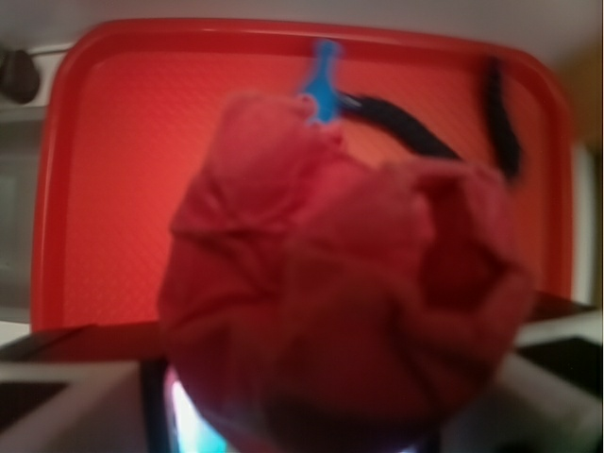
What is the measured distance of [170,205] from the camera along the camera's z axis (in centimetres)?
23.2

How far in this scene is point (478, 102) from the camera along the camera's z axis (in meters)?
0.24

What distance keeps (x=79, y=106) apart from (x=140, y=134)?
5.5 cm

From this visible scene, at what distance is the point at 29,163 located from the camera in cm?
25.5

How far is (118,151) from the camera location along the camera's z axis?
23.2cm

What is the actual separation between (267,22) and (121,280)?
221 millimetres

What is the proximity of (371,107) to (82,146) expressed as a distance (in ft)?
0.73

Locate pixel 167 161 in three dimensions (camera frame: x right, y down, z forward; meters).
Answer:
(-0.090, -0.052, 0.233)

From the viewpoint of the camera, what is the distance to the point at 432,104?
23.4 centimetres

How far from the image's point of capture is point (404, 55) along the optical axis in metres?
0.23

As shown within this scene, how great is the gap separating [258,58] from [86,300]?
0.23m

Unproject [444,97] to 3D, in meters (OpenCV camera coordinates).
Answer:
(0.123, -0.104, 0.235)

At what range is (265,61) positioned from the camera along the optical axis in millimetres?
235

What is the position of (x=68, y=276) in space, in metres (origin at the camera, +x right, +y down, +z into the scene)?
(-0.166, 0.035, 0.228)

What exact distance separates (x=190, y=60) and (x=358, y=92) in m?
0.13

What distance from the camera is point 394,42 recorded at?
22.5 cm

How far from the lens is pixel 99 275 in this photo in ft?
0.75

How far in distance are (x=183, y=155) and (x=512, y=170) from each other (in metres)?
0.26
